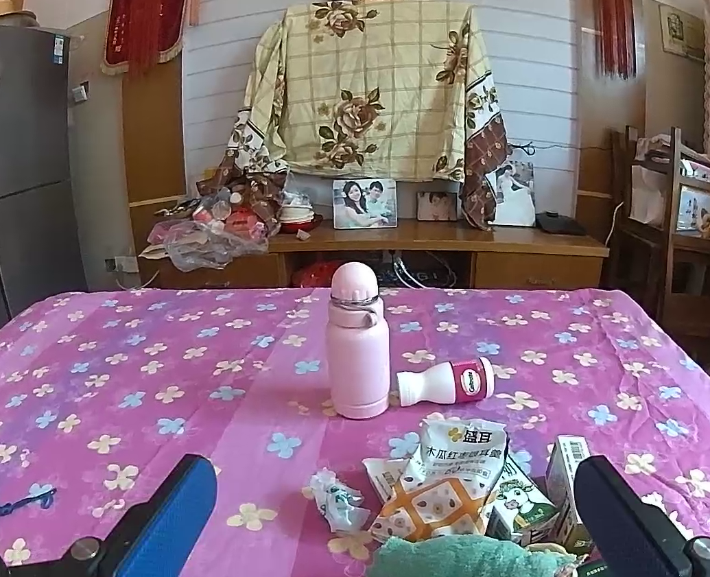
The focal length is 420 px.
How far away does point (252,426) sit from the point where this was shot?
1.4 ft or so.
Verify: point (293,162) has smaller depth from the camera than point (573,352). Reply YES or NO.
NO.
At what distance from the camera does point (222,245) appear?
Close to 4.8 ft.
